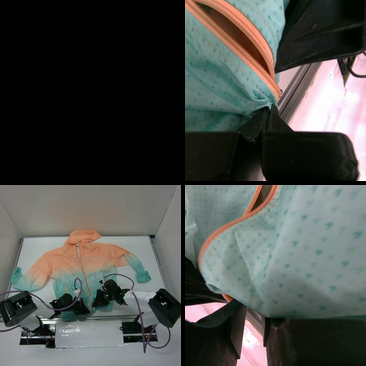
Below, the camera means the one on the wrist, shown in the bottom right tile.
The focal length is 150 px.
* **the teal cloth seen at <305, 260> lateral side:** right
